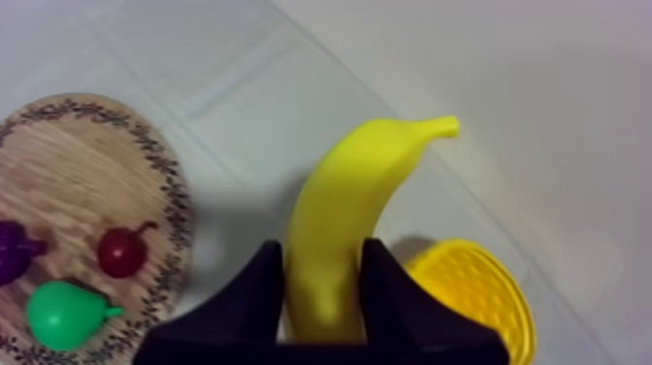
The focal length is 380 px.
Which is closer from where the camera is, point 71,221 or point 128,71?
point 71,221

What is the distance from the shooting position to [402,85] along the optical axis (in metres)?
0.446

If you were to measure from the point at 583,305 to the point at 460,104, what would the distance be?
366 mm

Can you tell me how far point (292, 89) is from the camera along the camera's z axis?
43.3cm

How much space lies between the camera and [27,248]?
27.0cm

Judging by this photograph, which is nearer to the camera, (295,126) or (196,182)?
(196,182)

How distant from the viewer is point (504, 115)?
0.385m

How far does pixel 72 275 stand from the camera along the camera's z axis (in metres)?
0.299

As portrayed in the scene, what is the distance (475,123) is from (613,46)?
188mm

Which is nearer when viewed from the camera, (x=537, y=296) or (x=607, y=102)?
(x=607, y=102)

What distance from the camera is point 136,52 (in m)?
0.385

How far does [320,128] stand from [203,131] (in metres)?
0.133

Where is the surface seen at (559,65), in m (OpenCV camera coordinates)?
(0.218, -0.116, 0.311)

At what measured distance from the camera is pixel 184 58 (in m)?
0.402

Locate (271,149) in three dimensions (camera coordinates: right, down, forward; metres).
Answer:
(-0.071, -0.036, 0.404)

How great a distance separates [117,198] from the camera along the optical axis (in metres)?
0.336

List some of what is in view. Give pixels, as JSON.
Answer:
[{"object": "banana", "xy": [360, 194]}]

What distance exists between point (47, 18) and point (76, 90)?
5.44 inches
